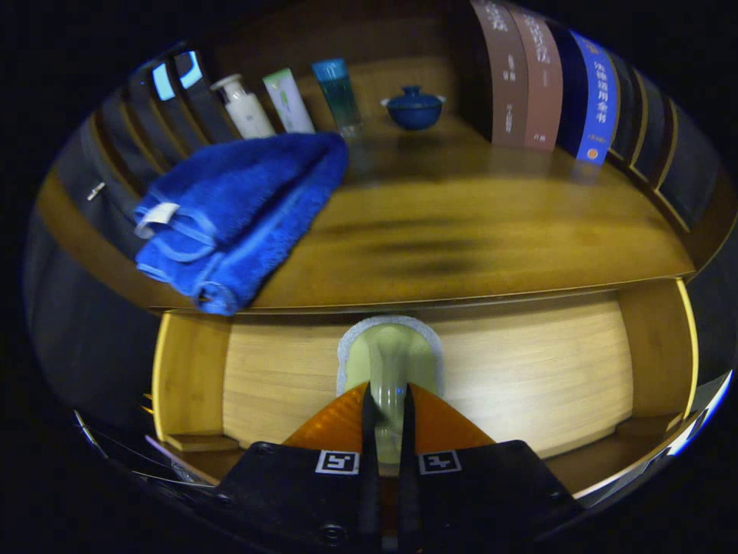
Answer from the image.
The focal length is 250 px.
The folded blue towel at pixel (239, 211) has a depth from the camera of 0.14 metres.
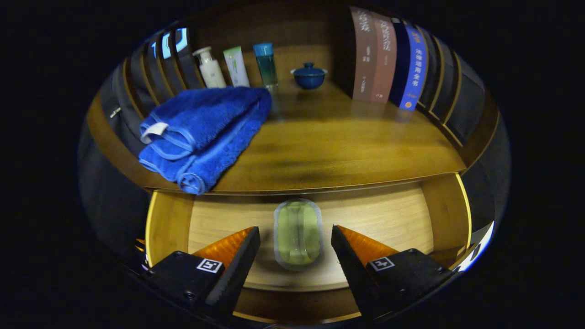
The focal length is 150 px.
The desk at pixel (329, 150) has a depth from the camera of 0.16 metres.
